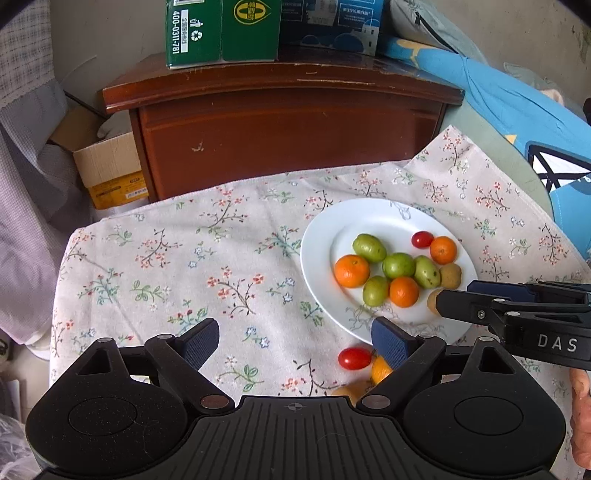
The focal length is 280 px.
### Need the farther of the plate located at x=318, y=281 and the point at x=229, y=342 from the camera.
Farther: the plate located at x=318, y=281

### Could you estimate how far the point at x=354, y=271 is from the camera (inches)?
Somewhere near 9.7 in.

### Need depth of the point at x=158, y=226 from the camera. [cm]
29.6 cm from the camera.

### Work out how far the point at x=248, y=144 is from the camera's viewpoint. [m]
Its depth is about 0.312 m.

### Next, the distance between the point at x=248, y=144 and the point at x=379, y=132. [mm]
They're about 192 mm apart.

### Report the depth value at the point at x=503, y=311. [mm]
Roughly 119 mm.

